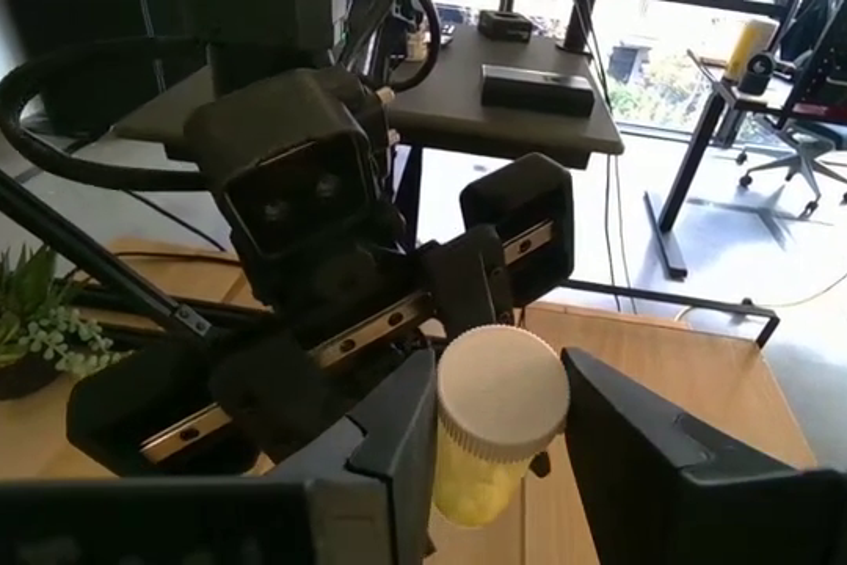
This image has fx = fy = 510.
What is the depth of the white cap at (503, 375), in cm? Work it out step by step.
Physical size: about 2.6 cm
Endpoints: (503, 325), (503, 462)
Size in pixels = 462 - 325 = 137 px
Depth = focal length * physical size / size in pixels = 510 * 2.6 / 137 = 9.7 cm
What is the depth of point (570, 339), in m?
0.40
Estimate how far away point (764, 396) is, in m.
0.37
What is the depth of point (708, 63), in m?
2.14
